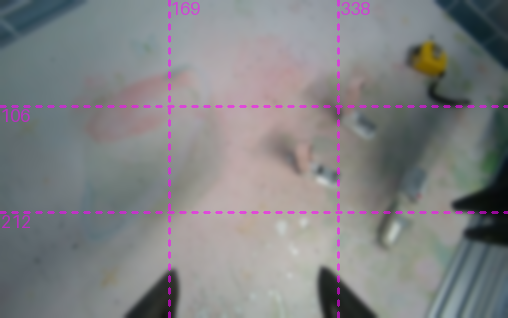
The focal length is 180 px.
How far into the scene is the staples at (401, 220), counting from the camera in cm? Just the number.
28.6

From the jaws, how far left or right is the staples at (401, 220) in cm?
right: 25.2

